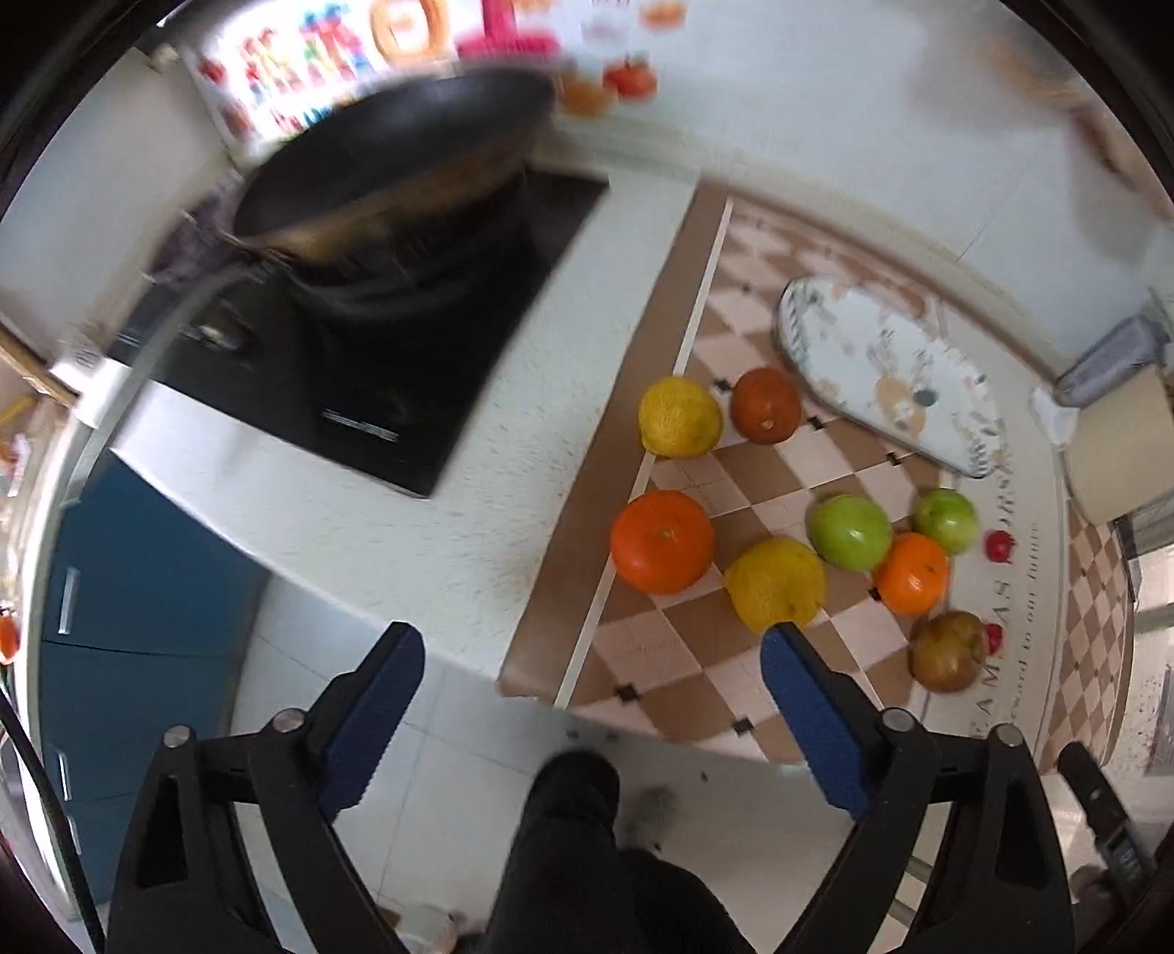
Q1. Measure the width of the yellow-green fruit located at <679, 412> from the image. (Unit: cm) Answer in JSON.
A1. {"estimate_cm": 5}

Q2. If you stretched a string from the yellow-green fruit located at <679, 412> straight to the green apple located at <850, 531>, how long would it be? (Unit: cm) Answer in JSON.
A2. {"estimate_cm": 14}

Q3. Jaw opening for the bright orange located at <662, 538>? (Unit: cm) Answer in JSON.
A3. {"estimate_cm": 6}

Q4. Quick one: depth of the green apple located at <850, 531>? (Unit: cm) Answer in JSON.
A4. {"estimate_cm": 26}

